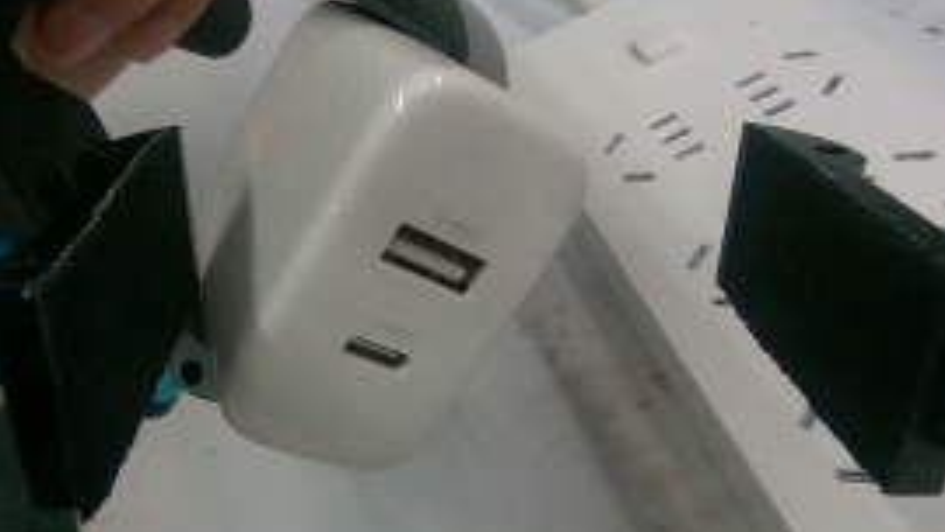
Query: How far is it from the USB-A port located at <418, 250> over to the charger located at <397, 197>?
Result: 0.008 m
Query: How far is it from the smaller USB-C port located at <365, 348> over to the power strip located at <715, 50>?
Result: 0.152 m
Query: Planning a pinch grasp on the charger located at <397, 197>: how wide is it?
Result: 0.047 m
